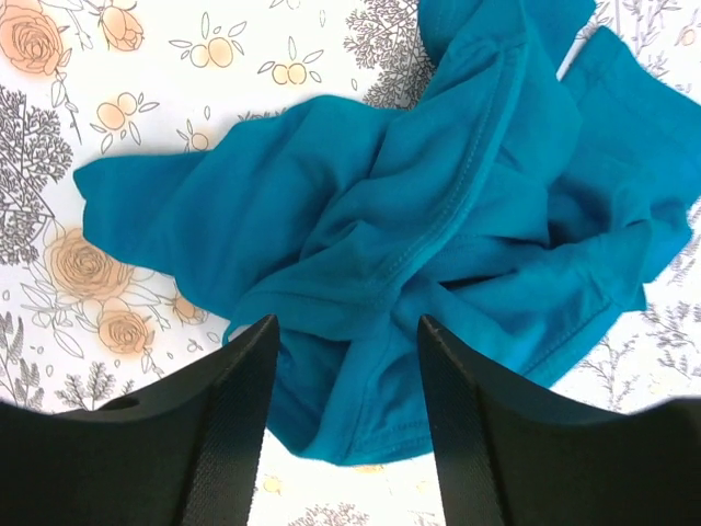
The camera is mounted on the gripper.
Which object lies further away from the lens, point 323,465 or point 160,23? -> Point 323,465.
Say the depth of point 191,437. Measure in inches. Roughly is fine. -> ~3 inches.
Tell me the distance from the viewpoint to point 172,366. Measure in inches. Roughly is fine. -> ~10 inches.
In terms of depth, which comes first from the camera: point 590,159 or point 549,260? -> Point 549,260.
What's the camera's distance to point 348,47 (inches)? Roughly is fine. -> ~8 inches.
Distance, point 323,465 to point 191,437 (inches)? Roughly is fine. -> ~9 inches.
